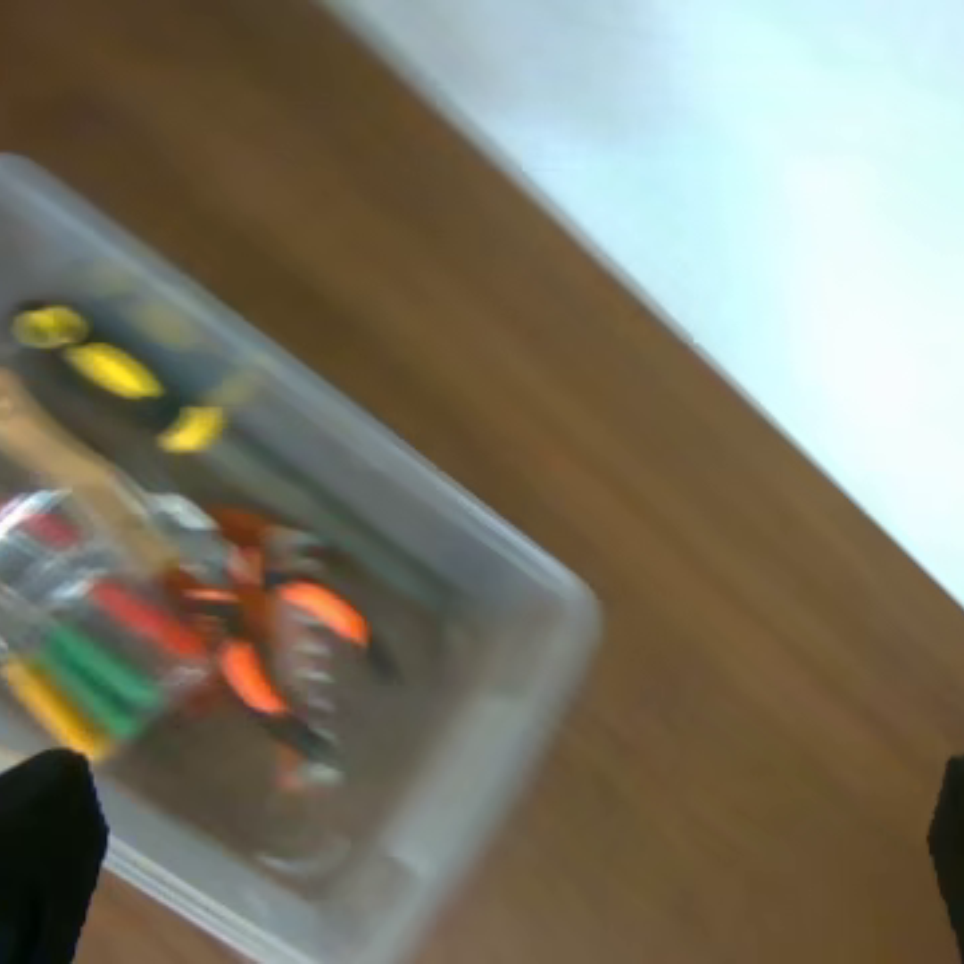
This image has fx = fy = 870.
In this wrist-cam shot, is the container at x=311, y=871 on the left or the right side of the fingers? Left
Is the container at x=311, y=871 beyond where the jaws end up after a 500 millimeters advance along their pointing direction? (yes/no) No
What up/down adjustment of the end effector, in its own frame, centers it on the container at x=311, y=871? Down by 258 millimeters
